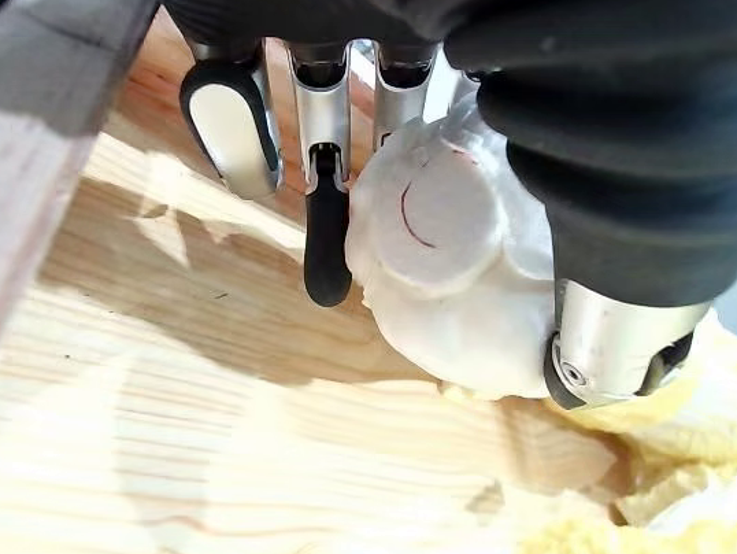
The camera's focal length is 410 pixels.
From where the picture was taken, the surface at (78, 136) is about 119 mm away.
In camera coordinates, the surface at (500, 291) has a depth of 108 mm.
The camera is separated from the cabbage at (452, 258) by 110 mm.
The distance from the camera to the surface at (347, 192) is 145 mm.
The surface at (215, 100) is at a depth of 100 mm.
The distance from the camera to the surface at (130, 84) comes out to 153 mm.
